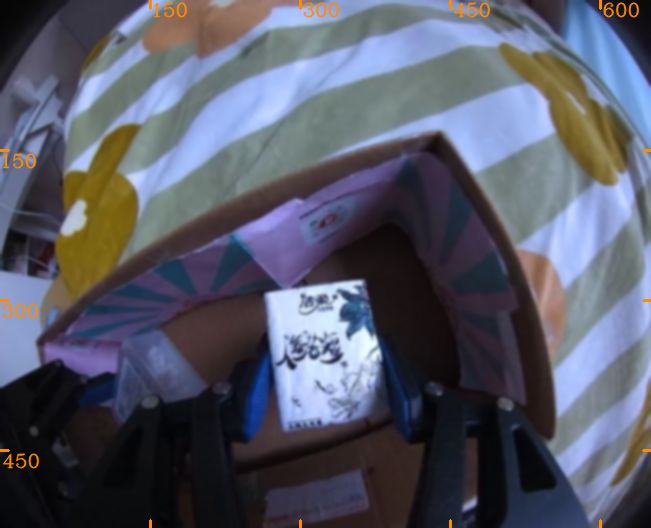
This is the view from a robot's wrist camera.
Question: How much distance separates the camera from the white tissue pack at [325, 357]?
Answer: The white tissue pack at [325, 357] sits about 9.7 centimetres away.

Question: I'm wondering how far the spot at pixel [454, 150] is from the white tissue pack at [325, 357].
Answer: About 10.4 centimetres apart.

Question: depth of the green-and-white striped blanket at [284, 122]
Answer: 19.3 centimetres, roughly.

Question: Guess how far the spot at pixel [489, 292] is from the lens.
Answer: Maybe 10.0 centimetres.

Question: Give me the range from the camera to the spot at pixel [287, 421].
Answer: Approximately 8.9 centimetres.

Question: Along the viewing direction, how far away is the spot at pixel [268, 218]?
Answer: Its depth is about 9.7 centimetres.

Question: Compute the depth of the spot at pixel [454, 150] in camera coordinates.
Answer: That's 8.6 centimetres.

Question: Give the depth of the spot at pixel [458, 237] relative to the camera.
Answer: I'd estimate 11.0 centimetres.

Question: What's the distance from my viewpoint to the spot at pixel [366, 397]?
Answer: Around 9.2 centimetres.

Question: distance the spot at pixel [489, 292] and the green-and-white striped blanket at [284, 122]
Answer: I get 21.0 centimetres.

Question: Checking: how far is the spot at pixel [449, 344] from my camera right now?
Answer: Its depth is about 16.1 centimetres.

